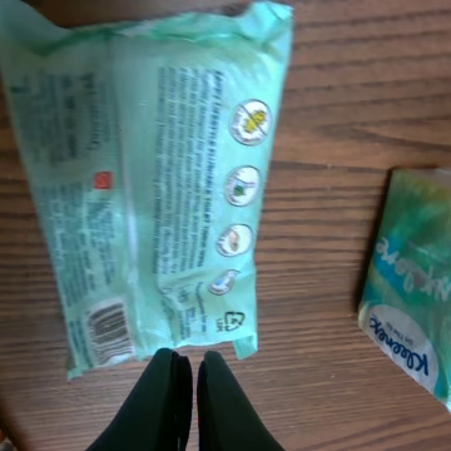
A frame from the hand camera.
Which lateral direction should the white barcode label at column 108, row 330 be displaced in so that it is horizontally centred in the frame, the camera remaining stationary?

right

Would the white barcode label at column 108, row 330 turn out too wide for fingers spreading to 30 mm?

No

